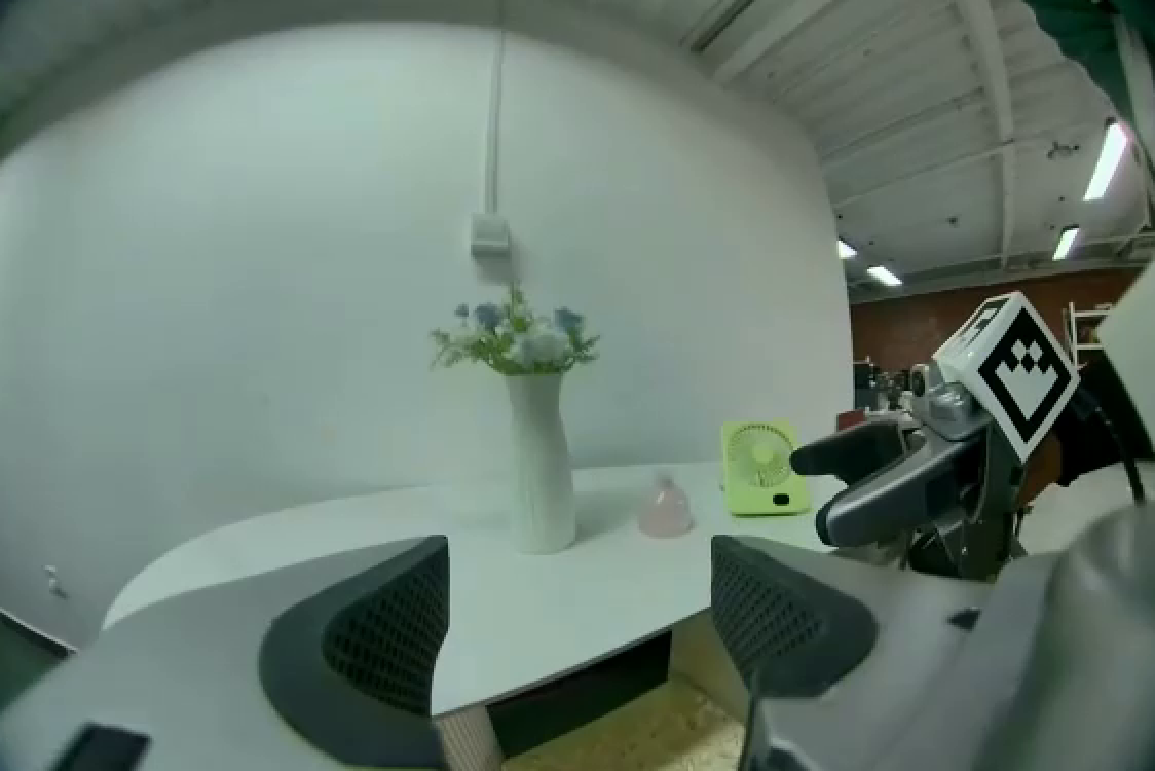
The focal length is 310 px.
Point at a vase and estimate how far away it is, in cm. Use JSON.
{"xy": [539, 465], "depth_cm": 37.2}
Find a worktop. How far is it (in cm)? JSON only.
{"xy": [340, 523], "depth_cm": 42.6}
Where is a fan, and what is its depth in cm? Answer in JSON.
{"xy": [759, 469], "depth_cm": 45.3}
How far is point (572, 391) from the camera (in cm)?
78.8
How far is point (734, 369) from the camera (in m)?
1.038
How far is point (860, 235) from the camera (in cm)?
300.3
